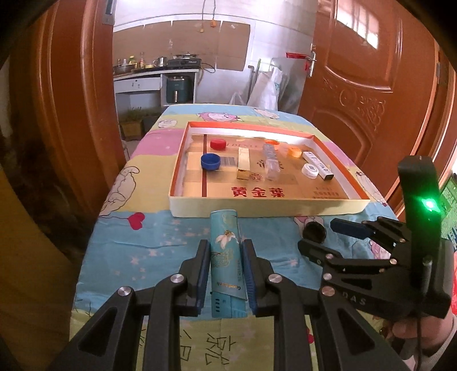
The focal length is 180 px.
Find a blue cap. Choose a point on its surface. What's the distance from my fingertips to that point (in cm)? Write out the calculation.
Where the fingertips would meet: at (226, 245), depth ≈ 13.1 cm
Blue cap: at (210, 161), depth ≈ 26.1 cm
Ahead = object depth − fingertip depth = 26.1 − 13.1 = 13.0 cm
Right of the fingertips ≈ -2.5 cm
Down from the fingertips ≈ -9.2 cm
Distance = √(ahead² + right² + down²) = √(13.0² + (-2.5)² + (-9.2)²) = 16.1 cm
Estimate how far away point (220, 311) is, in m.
0.091
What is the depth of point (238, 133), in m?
0.359
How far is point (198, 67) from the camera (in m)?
1.241
